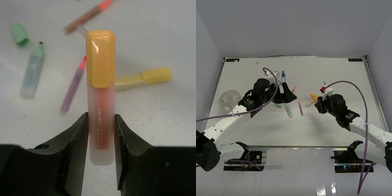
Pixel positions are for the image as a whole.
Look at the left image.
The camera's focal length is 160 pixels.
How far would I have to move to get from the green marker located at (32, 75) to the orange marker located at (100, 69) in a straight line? 19.7 centimeters
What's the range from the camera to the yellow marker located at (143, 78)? 24.4 centimeters
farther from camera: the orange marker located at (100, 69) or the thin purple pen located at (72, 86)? The thin purple pen
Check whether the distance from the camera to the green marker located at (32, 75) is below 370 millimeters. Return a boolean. True
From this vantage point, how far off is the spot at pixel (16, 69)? 30.1 centimeters
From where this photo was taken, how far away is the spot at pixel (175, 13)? 27.8 centimeters
